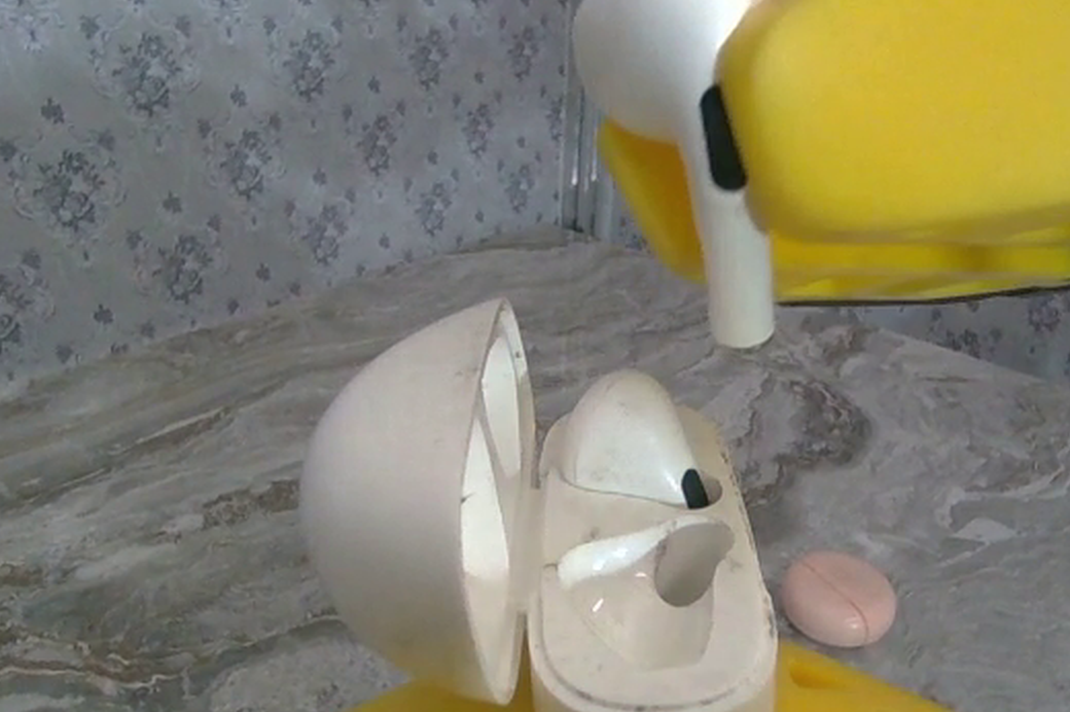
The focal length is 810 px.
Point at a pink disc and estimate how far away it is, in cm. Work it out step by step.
Position in the image: (838, 597)
Edges: (782, 581), (894, 618)
Apparent span = √((894 - 782)² + (618 - 581)²) = 118 px
Physical span ≈ 4.9 cm
Depth = focal length × physical span / apparent span = 810 × 4.9 / 118 = 33.6 cm
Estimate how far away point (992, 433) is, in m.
0.526
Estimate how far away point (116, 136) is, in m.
0.502
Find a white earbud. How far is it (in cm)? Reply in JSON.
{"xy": [655, 21], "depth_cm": 5.9}
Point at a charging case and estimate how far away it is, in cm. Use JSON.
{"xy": [599, 552], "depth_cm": 7.2}
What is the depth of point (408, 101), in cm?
67.5
